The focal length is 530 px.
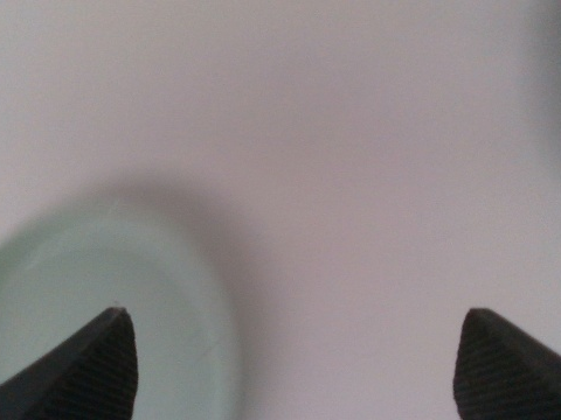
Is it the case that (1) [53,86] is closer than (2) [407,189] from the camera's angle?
No

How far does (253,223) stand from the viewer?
0.948 feet

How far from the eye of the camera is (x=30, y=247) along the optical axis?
31.8cm

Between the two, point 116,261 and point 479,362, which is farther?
point 116,261

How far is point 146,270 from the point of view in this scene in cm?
29.7

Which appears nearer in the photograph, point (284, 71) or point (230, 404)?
point (230, 404)

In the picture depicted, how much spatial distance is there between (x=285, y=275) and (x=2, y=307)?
0.176 meters

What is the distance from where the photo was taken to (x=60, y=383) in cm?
8.3

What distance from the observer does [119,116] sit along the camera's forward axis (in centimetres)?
31.8

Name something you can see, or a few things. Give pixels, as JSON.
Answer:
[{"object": "mint bowl", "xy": [81, 315]}]

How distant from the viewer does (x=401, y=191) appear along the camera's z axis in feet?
0.895

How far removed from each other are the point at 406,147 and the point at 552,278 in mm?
92

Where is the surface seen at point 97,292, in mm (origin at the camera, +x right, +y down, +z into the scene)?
(-105, 47, 303)

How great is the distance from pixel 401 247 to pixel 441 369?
0.061m

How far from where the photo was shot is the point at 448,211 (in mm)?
266

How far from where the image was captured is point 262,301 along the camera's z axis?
0.281 metres

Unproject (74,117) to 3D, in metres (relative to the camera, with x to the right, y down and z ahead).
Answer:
(-0.127, -0.057, 0.325)

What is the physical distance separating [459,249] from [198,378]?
15.1 centimetres
